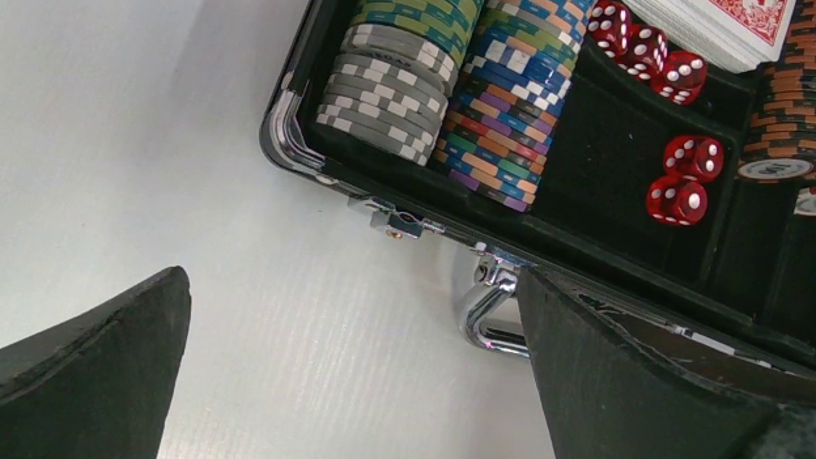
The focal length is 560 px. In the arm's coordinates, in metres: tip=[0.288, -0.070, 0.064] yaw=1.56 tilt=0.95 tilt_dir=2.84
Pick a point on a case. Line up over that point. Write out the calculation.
Case: at (774, 307)
Spot straight below the gripper: (295, 263)
Offset right in the picture ≈ 0.227 m
Offset up in the picture ≈ -0.028 m
Picture right, in the arm's axes = (cos(yaw), sin(yaw)) = (cos(1.56), sin(1.56)) = (0.011, 1.000)
Picture up, in the arm's axes = (-sin(yaw), cos(yaw)) = (-1.000, 0.011)
Move = offset right · picture right + offset up · picture up = 0.227 · (0.011, 1.000) + (-0.028) · (-1.000, 0.011) = (0.030, 0.227) m
Goal = tip + move = (0.288, -0.070) + (0.030, 0.227) = (0.318, 0.157) m
Length of the move = √(0.030² + 0.227²) = 0.229 m
Lined up already (within 0.02 m)? 0.229 ≥ 0.02, so no
